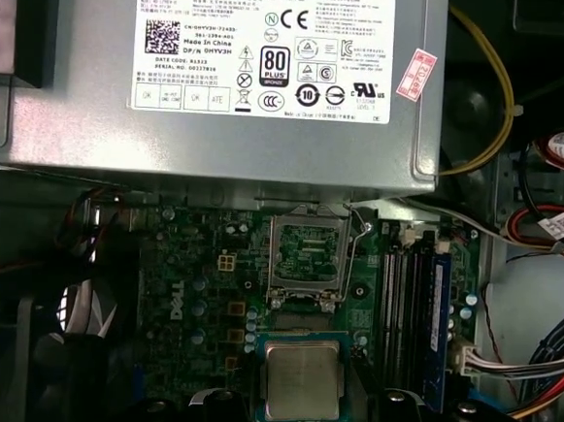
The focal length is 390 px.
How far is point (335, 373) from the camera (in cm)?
15.2
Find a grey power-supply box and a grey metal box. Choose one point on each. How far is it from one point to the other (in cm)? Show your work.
Grey power-supply box: at (273, 88), depth: about 11.5 cm
Grey metal box: at (77, 124), depth: about 11.4 cm
Gap in the image plane: about 6.0 cm
Depth gap = 11.5 - 11.4 = 0.1 cm
Total distance = sqrt(gap in the image plane^2 + depth gap^2) = sqrt(6.0^2 + 0.1^2) = 6.0 cm
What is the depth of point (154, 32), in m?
0.114
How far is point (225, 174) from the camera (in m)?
0.115
